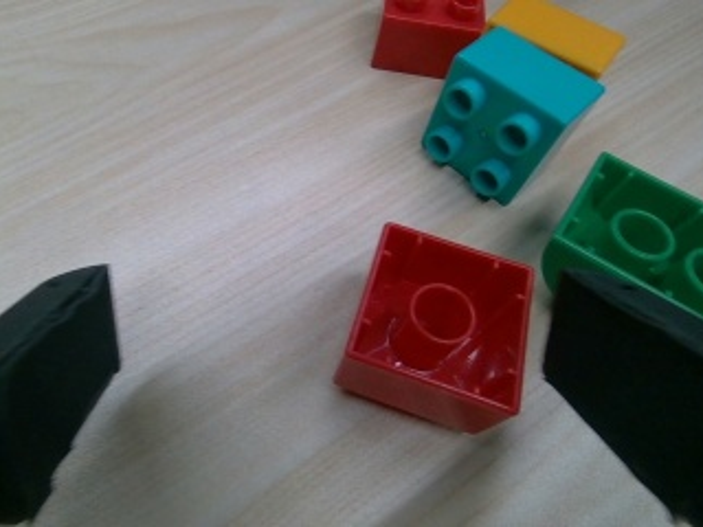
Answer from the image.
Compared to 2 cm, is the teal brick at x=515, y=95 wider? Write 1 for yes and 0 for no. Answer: 1
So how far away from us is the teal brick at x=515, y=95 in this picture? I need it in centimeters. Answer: Relative to the camera, the teal brick at x=515, y=95 sits at a depth of 11.3 cm.
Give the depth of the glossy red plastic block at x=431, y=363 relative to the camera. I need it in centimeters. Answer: From the lens, the glossy red plastic block at x=431, y=363 is about 9.8 cm away.
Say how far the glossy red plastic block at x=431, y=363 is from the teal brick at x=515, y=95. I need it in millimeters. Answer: The vector from the glossy red plastic block at x=431, y=363 to the teal brick at x=515, y=95 has a length of 67 mm.
